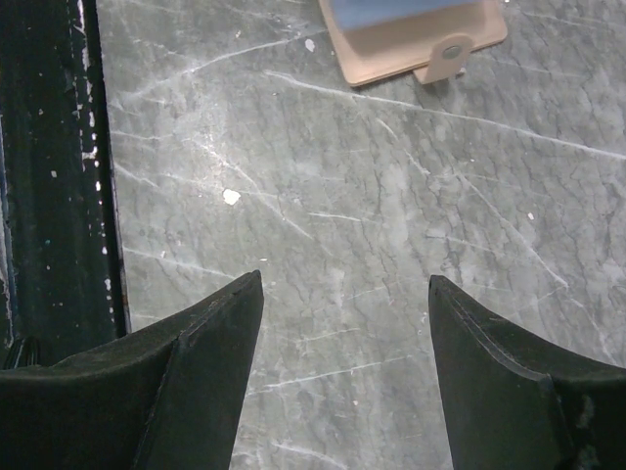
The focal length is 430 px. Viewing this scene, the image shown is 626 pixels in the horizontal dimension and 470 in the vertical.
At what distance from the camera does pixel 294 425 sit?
255 millimetres

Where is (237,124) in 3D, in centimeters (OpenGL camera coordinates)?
(-4.6, 6.8, -27.0)

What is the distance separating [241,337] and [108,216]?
0.624 feet

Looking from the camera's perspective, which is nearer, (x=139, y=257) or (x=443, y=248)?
(x=443, y=248)

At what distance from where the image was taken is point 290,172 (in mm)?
264

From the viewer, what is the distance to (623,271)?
232 millimetres

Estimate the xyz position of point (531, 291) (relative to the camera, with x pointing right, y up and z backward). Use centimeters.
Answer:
(13.0, -3.3, -23.9)

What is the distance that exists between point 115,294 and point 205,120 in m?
0.12

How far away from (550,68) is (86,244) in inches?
12.07

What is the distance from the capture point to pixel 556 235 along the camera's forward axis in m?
0.24

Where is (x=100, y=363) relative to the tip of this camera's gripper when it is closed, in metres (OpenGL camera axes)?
(-0.047, -0.004, 0.072)

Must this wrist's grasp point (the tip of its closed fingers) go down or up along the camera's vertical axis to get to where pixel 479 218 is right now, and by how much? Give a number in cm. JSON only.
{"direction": "up", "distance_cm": 2.8}

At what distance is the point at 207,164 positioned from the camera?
27.1 cm

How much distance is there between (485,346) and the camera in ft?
0.27

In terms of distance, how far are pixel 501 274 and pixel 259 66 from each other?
19.6cm

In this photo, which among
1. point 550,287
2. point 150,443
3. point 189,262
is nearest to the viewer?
point 150,443

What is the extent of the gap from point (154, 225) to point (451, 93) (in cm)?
20.1

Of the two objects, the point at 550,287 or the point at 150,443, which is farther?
the point at 550,287

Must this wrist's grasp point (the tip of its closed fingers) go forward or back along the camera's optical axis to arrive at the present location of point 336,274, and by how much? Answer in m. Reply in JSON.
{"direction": "forward", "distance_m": 0.107}

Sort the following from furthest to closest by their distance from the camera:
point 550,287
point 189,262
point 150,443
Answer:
1. point 189,262
2. point 550,287
3. point 150,443

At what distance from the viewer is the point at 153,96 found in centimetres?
27.9

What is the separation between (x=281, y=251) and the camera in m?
0.26

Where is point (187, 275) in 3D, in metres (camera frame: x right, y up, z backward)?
(-0.076, -0.025, -0.269)

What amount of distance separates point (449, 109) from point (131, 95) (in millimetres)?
200

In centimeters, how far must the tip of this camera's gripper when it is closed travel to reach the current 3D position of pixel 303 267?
11.1

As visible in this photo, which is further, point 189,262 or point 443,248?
point 189,262

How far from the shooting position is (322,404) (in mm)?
253
